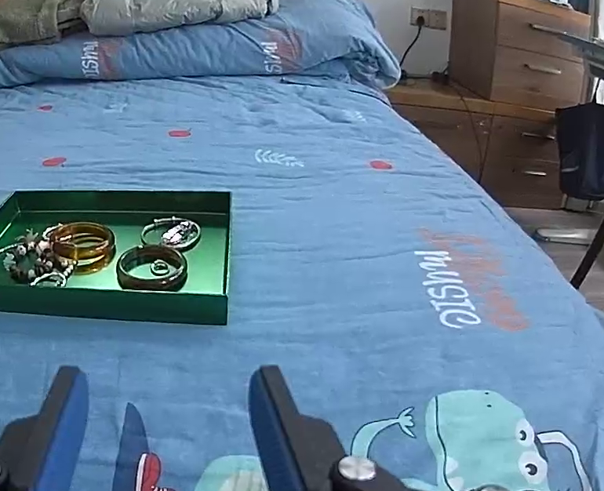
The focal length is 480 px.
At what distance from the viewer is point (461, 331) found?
459 millimetres

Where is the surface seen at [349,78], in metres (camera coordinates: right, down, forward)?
(0.168, -0.516, 1.455)

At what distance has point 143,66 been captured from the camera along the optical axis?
1.300 m

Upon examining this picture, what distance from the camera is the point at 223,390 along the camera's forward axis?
369 mm

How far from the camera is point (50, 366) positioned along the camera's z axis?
0.358 meters

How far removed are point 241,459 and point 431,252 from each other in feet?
1.197

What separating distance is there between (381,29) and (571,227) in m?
1.143

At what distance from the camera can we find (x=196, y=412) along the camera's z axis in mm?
346

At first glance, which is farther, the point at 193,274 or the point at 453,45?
the point at 453,45

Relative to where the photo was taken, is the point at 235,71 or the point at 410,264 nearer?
the point at 410,264

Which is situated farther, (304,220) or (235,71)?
(235,71)

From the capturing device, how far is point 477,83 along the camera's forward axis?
5.777 feet

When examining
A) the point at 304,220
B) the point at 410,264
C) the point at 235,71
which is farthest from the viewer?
the point at 235,71

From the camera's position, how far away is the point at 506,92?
1673 millimetres

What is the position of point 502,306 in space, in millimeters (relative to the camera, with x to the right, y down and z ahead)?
(227, 64, 502)

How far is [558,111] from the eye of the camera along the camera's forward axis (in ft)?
5.338

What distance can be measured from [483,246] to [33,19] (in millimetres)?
1389

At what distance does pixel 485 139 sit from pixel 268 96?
95.5 cm

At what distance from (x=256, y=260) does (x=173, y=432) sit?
0.814 ft

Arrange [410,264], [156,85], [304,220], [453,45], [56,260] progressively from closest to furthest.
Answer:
[56,260] < [410,264] < [304,220] < [156,85] < [453,45]

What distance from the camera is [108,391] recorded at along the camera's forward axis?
13.69 inches

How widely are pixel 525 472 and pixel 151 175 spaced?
0.645 meters

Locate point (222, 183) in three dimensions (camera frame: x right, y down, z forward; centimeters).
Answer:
(-11.9, -9.5, 72.1)
